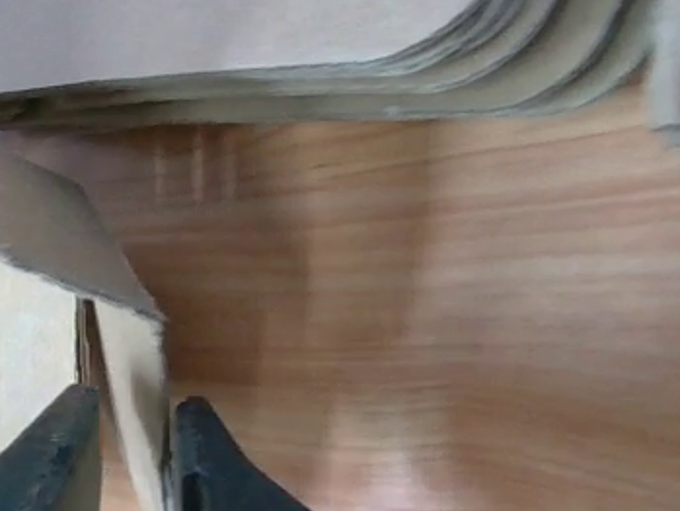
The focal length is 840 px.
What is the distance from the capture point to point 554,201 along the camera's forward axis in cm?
13.6

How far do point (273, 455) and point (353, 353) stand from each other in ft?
0.097

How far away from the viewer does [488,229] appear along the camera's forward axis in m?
0.142

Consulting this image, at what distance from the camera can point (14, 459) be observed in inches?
3.88

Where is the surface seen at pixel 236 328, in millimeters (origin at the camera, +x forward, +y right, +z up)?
(175, -22, -15)

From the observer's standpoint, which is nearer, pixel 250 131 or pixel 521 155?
pixel 521 155

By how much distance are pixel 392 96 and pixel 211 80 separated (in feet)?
0.089

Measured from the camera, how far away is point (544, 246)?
0.136 metres

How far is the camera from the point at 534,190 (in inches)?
5.41

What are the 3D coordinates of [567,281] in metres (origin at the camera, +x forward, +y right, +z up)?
(0.134, 0.033, -0.004)

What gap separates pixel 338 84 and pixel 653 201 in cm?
4.7

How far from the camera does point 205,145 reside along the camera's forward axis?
180mm

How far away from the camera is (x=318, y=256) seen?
16.2 cm

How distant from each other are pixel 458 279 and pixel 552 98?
39 mm

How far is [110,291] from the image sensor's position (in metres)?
0.145

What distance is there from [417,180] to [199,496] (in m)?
0.076

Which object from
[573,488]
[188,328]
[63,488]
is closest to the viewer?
[63,488]

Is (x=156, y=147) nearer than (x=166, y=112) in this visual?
No

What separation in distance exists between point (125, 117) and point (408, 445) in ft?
0.284

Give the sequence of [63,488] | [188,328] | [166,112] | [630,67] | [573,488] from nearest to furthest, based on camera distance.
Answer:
1. [63,488]
2. [630,67]
3. [573,488]
4. [166,112]
5. [188,328]

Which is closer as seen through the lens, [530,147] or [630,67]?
[630,67]

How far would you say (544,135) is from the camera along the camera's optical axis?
0.137 m

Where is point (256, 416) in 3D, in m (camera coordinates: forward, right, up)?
(0.171, -0.017, -0.033)
